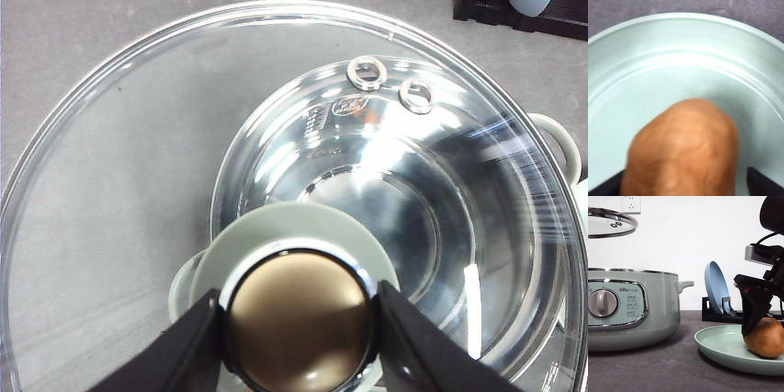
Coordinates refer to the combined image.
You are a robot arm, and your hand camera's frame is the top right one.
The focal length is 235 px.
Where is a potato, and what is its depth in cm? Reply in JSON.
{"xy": [673, 151], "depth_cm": 8.4}
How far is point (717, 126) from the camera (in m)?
0.091
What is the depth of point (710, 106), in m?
0.099
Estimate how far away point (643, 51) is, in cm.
15.2
